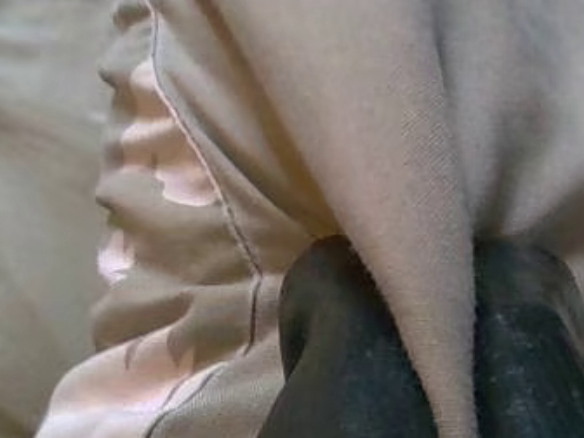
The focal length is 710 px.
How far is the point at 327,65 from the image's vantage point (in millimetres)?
83

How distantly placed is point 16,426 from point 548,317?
0.289 meters

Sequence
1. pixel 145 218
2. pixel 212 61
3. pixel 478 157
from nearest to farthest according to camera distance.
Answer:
pixel 478 157, pixel 212 61, pixel 145 218

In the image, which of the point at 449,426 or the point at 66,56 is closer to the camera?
the point at 449,426

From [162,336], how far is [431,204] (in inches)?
3.13

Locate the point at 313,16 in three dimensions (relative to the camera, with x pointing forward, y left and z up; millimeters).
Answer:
(88, -3, 25)

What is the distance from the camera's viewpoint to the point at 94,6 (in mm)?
373

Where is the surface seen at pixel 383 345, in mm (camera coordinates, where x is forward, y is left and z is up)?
(63, -8, -12)

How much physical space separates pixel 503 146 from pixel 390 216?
0.089 feet

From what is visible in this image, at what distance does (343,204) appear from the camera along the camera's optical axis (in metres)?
0.074

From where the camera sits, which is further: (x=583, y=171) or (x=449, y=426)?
(x=583, y=171)

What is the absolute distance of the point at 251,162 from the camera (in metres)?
0.114

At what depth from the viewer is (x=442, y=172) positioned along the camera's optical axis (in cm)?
7.1

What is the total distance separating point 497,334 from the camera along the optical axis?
0.205ft

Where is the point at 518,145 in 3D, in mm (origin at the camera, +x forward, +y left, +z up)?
(90, -30, 10)

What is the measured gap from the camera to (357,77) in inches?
3.12

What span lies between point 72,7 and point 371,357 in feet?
1.159

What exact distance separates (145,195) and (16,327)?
7.62 inches

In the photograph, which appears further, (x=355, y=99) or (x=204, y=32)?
(x=204, y=32)

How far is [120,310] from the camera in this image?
0.498 feet

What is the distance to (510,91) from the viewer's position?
3.70 inches

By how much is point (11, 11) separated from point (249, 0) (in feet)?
1.024

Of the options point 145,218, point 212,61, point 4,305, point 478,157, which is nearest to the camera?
point 478,157
